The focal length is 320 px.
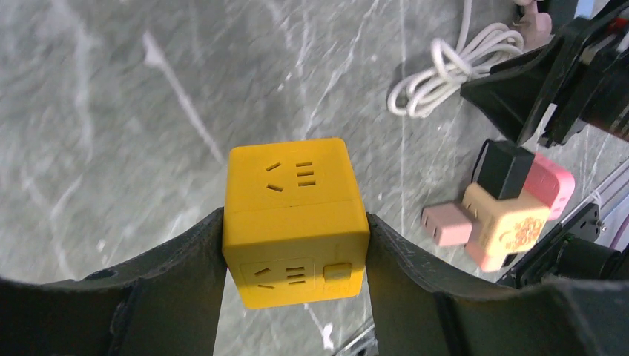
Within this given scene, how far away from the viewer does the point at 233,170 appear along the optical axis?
147 millimetres

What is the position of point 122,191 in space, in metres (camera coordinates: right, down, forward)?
(-0.133, 0.008, 0.220)

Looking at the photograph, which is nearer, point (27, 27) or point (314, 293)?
point (314, 293)

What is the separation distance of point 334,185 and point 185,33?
0.161m

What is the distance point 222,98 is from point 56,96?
10.1cm

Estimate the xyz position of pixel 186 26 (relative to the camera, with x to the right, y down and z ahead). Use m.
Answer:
(-0.087, -0.105, 0.217)

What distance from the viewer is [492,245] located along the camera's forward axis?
0.313m

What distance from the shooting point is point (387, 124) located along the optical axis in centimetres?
30.7

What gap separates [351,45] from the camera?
27.4 cm

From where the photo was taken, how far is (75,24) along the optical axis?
0.628ft

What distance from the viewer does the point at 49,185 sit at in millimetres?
201

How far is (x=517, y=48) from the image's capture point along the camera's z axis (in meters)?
0.338

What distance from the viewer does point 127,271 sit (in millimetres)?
79

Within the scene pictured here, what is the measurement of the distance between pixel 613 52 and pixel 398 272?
0.215m

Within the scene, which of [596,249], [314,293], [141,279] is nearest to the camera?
[141,279]

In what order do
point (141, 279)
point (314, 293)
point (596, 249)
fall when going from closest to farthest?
point (141, 279), point (314, 293), point (596, 249)

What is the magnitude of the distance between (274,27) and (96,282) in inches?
8.80

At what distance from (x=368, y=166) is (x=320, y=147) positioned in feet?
0.523

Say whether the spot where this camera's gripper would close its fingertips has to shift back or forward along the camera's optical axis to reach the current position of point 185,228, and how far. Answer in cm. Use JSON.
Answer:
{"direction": "forward", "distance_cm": 9.4}

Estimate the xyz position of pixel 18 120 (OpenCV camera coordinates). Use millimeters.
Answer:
(-176, -36, 189)

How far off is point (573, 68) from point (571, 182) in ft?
0.442

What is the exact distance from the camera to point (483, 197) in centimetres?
31.9

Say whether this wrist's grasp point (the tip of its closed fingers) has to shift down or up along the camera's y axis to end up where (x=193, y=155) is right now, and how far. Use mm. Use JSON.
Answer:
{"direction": "up", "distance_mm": 36}

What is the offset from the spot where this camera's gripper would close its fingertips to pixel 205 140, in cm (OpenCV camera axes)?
(-7.4, -4.7, 8.8)

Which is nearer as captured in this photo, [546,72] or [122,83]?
[122,83]

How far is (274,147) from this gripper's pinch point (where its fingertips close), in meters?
0.036
